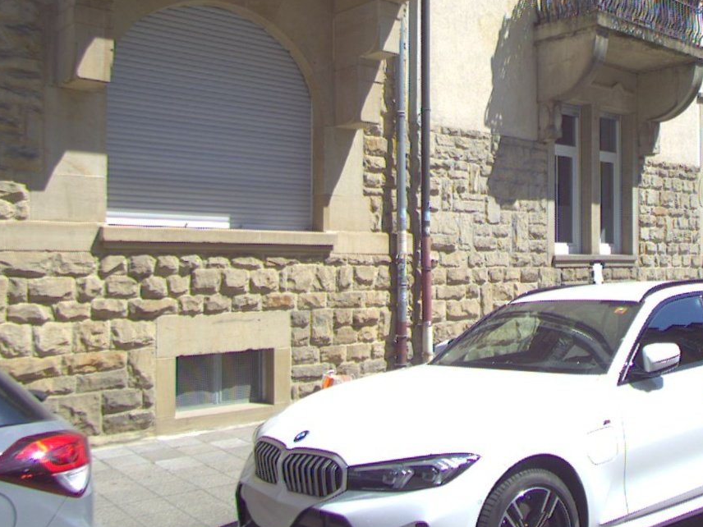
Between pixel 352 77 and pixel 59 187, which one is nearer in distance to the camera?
pixel 59 187

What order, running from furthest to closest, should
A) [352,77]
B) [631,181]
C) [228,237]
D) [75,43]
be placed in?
[631,181] > [352,77] > [228,237] > [75,43]

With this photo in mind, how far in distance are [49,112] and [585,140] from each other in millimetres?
7177

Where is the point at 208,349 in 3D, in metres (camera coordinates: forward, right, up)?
(7.50, -1.28, -0.74)

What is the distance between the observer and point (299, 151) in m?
8.44

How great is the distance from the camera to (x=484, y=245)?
31.8 feet

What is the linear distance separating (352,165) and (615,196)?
5.10m

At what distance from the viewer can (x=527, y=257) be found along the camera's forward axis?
10.2m

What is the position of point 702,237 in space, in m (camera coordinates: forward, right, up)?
(12.71, 5.67, 0.41)

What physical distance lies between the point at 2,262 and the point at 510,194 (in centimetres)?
585

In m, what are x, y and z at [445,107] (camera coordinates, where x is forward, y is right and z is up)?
(9.36, 1.10, 1.75)

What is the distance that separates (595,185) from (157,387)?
21.9 feet

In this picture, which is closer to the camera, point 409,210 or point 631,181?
point 409,210

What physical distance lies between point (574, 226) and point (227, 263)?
554 centimetres

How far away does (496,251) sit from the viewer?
9848 millimetres

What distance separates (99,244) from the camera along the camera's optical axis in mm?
6939

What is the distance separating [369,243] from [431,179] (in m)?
1.16

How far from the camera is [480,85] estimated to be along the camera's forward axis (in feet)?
31.7

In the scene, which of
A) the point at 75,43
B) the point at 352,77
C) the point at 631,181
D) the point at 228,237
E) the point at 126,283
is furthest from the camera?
the point at 631,181

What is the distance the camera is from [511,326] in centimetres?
502

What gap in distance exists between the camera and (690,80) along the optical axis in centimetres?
1106

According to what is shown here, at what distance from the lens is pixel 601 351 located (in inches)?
182

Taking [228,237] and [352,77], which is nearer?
[228,237]
